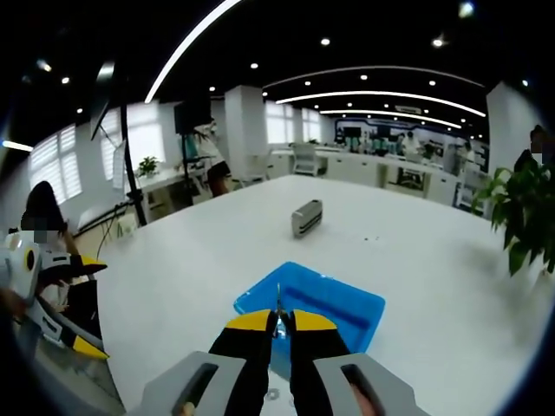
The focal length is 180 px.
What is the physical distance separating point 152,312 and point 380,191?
0.966 meters

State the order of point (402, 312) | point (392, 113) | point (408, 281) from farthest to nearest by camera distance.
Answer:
point (392, 113)
point (408, 281)
point (402, 312)

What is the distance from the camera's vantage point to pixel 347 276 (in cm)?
32.1

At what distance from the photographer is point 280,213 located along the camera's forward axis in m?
0.609

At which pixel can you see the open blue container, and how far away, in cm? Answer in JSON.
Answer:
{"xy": [314, 305], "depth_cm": 26.3}

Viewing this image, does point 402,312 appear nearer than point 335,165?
Yes

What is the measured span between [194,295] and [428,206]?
2.938 feet

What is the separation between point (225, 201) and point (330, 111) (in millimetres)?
6096

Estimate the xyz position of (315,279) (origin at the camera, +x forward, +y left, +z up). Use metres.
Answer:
(0.263, -0.053, -0.087)

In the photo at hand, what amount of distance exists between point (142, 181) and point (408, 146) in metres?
5.947

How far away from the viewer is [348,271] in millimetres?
333

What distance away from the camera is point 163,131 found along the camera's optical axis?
3.336 m

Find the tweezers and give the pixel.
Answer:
[279,306]

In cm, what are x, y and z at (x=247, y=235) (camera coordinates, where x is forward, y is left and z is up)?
(48.7, 8.6, -3.6)

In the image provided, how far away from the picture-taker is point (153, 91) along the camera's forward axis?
7.896ft

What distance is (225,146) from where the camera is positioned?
442.1cm

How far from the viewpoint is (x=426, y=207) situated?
0.602m

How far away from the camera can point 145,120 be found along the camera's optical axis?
2.896 m

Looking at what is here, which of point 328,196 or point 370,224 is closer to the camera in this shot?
point 370,224
